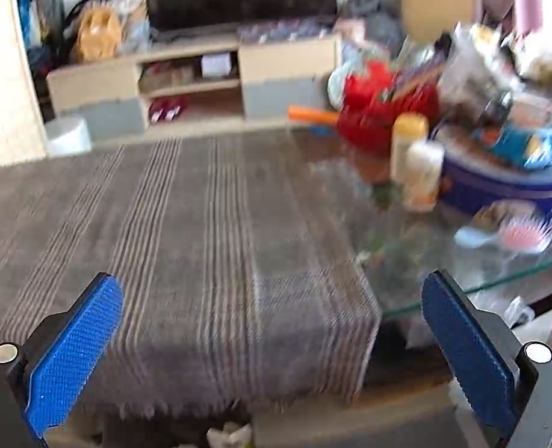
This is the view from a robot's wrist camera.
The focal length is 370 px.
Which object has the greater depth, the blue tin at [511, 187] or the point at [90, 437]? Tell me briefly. The point at [90, 437].
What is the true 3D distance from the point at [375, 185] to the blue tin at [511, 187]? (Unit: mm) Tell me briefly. Roughly 213 millimeters in a straight line.
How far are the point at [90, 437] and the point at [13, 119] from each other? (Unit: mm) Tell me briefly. Somewhere around 1147 millimeters.
